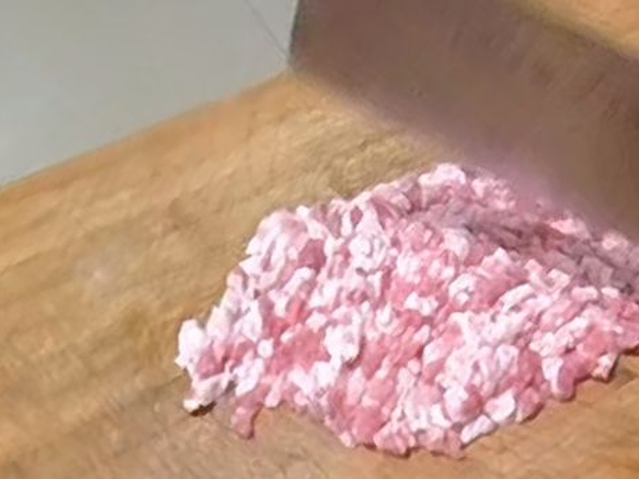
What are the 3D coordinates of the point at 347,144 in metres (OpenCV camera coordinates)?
(0.016, -0.056, 0.515)

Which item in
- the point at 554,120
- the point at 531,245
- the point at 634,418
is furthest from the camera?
the point at 531,245

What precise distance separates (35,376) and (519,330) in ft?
0.794

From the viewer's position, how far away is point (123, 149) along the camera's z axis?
0.533 metres

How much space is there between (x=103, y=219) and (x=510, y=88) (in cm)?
25.5

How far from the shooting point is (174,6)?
5.027 feet

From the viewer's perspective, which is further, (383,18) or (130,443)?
(130,443)

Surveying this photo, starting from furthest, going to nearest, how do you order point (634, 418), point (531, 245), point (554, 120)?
1. point (531, 245)
2. point (634, 418)
3. point (554, 120)

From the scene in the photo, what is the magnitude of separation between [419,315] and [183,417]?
0.408 ft

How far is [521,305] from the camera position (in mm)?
424

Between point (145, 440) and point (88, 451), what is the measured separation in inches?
1.07

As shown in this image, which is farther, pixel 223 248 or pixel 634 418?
pixel 223 248

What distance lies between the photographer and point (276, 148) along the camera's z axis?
0.525 metres

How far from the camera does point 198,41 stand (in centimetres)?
153.2

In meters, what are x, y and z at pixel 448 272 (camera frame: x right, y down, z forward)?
(0.065, 0.016, 0.439)

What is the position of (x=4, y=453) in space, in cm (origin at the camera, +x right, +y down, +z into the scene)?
(-14.9, 10.2, 42.1)

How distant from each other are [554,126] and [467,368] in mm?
121

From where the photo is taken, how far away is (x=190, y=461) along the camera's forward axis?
40.8cm

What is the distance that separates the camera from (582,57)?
0.332 m

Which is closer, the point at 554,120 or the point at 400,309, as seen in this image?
the point at 554,120

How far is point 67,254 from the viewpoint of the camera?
1.599 ft

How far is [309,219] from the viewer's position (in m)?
0.475

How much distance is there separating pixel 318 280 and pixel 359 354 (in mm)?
51
